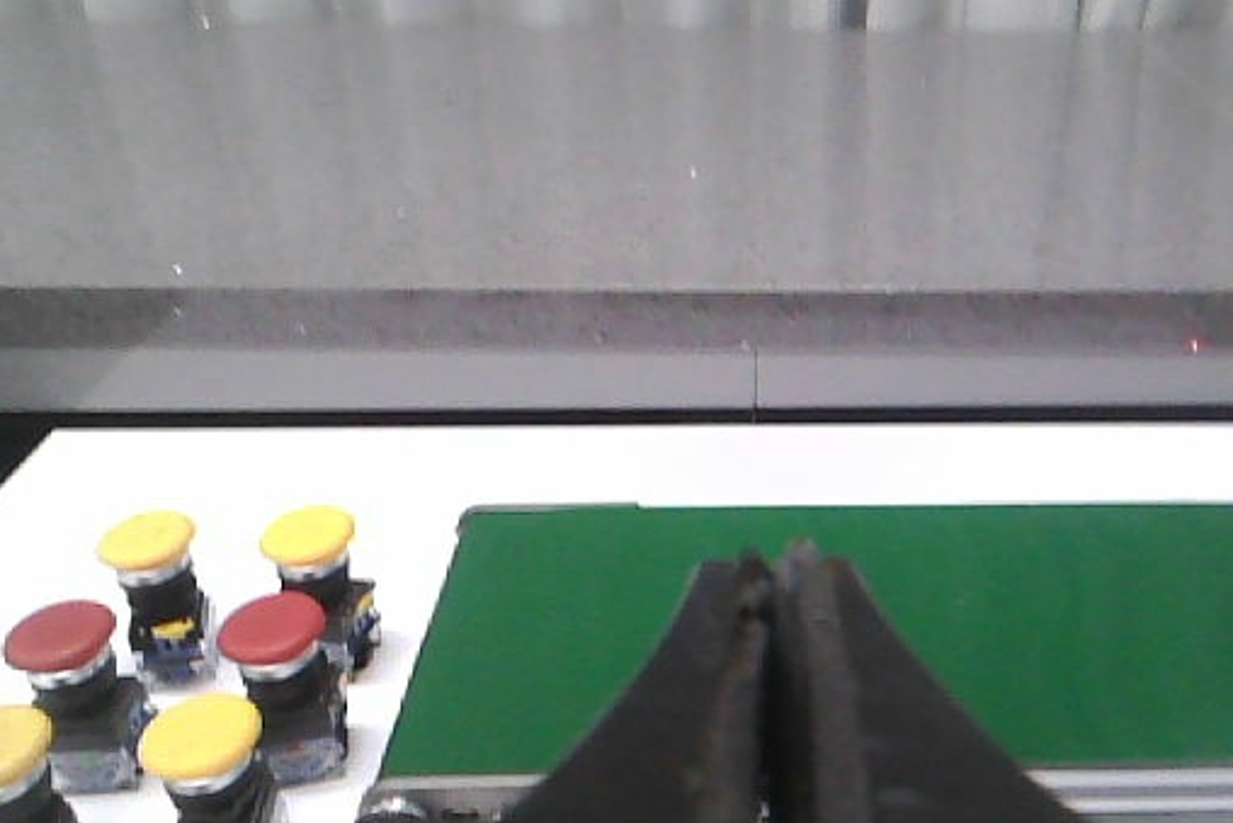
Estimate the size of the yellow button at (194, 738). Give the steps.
Real span ≈ 3.8 cm
Opposite edges: (141, 738), (258, 738)
Span in the image = 258 - 141 = 117 px
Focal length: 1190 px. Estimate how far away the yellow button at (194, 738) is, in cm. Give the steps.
Distance = focal length * real span / span in the image = 1190 * 3.8 / 117 = 38.6 cm
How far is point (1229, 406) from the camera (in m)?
0.723
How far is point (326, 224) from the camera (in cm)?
73.5
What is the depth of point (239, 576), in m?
0.591
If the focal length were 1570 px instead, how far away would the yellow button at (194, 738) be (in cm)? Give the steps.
Distance = focal length * real span / span in the image = 1570 * 3.8 / 117 = 51.0 cm
